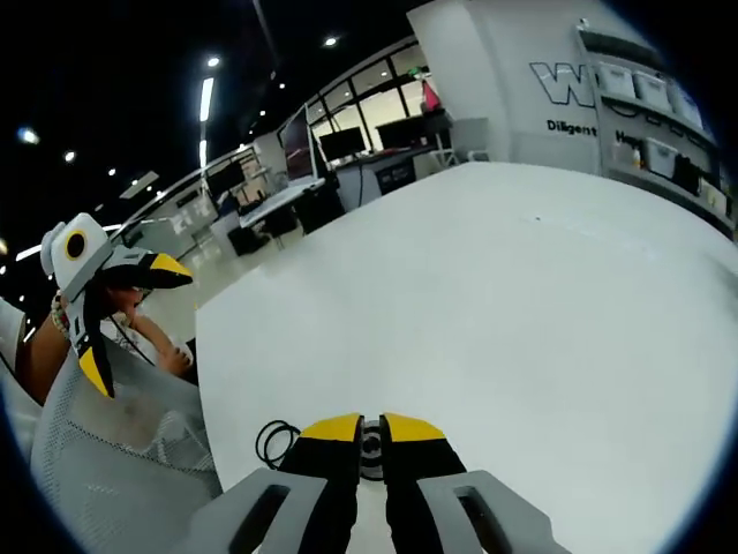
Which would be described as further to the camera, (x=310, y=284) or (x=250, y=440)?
(x=310, y=284)

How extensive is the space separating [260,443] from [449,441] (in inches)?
6.52

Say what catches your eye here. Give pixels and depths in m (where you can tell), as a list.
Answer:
- wheel [371, 449]: 0.139 m
- rings [273, 440]

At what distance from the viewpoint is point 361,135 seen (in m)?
2.26

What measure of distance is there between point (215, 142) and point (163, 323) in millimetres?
3376

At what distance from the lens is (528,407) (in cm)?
14.2

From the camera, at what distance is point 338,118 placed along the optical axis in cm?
336.9

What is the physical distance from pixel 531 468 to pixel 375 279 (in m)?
0.29

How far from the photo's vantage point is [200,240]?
3951 millimetres

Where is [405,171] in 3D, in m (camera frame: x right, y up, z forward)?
(0.295, 1.079, 1.967)

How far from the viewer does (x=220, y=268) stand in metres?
2.98

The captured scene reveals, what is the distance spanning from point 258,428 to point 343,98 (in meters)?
4.31

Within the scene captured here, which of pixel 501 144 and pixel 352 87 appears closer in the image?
pixel 501 144

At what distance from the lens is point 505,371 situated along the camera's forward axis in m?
0.17

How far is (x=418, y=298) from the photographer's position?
28.5 cm

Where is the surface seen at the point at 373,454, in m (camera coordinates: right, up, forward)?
(0.001, -0.106, 0.136)

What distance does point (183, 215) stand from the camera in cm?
360.1
